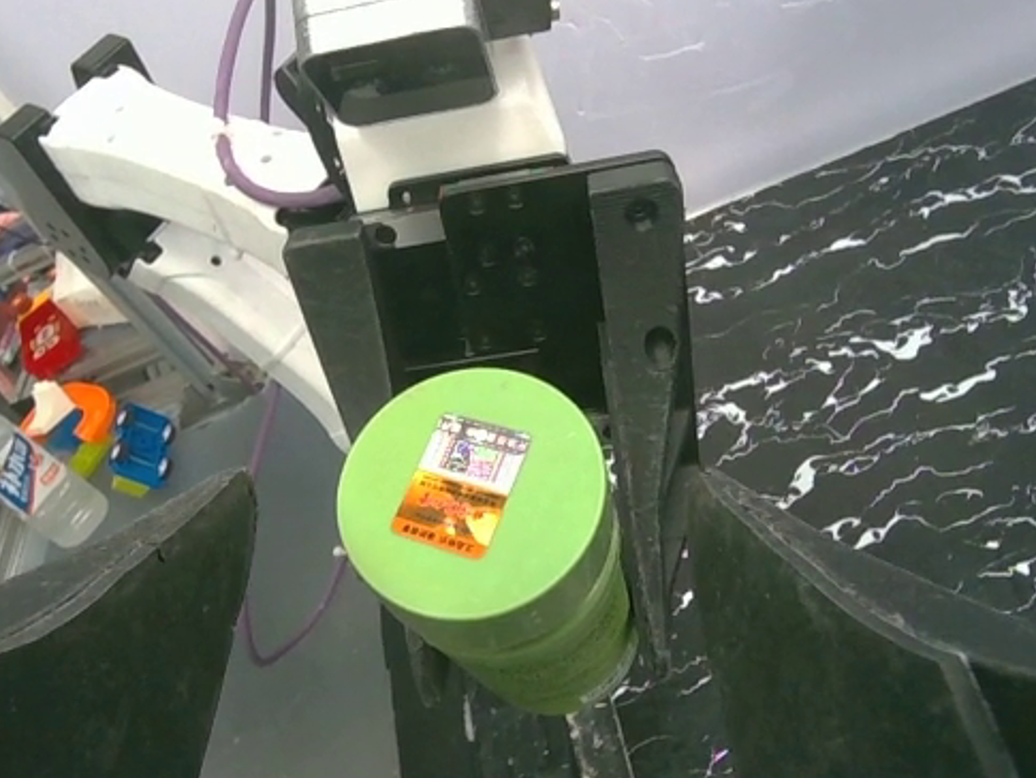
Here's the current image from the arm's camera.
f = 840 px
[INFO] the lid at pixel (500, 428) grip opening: 0.05 meters.
